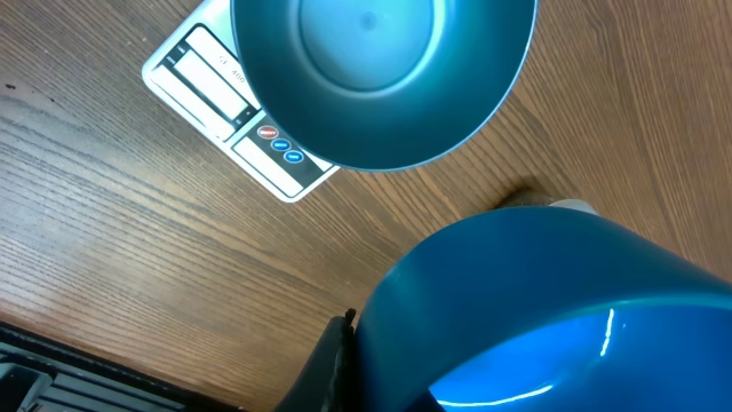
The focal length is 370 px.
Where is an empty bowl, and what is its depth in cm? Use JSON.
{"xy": [383, 69], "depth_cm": 26.9}
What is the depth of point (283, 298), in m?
0.400
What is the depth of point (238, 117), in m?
0.280
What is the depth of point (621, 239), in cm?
7.1
